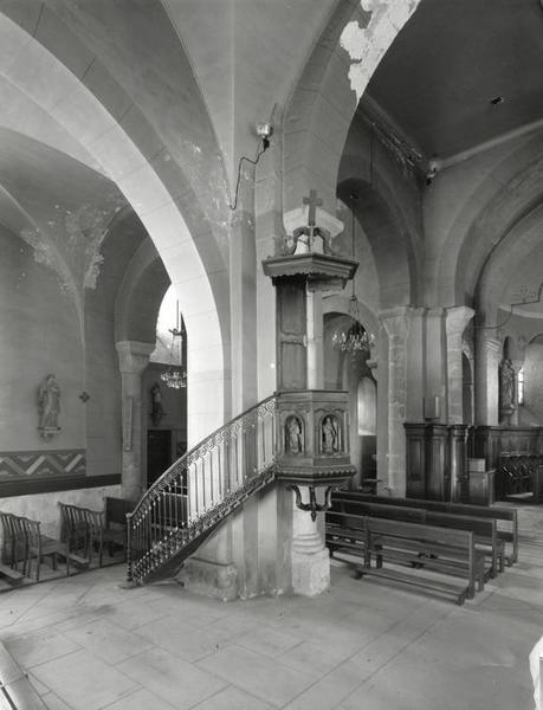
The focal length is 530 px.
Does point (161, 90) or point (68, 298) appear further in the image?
point (68, 298)

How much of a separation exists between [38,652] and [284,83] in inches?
286

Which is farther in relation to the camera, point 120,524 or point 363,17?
point 120,524

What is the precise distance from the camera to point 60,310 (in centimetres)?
1092

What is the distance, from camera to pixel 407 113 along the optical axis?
10492mm

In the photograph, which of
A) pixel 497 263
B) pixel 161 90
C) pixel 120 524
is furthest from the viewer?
pixel 497 263

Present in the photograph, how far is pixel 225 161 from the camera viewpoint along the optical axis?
23.5 feet

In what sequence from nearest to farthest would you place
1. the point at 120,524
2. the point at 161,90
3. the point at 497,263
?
1. the point at 161,90
2. the point at 120,524
3. the point at 497,263

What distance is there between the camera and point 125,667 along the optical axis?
4641 millimetres

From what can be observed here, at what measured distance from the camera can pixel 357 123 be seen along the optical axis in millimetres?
10195

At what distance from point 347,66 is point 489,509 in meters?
6.68

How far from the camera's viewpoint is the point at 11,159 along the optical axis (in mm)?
8797

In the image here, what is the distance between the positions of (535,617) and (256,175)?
6.33 meters

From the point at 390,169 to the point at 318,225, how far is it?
5.06 m

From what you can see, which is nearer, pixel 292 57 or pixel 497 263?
pixel 292 57

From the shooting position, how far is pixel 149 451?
14.9 m

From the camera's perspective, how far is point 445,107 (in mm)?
10305

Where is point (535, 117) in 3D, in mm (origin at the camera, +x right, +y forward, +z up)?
(5325, 10664, 4787)

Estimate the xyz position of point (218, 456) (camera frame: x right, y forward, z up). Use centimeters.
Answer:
(-69, 684, -131)

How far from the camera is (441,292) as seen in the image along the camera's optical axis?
38.8 feet

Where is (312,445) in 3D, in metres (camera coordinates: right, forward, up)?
(0.48, 6.18, -1.06)

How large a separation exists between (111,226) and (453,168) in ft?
25.1

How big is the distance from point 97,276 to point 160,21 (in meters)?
5.79
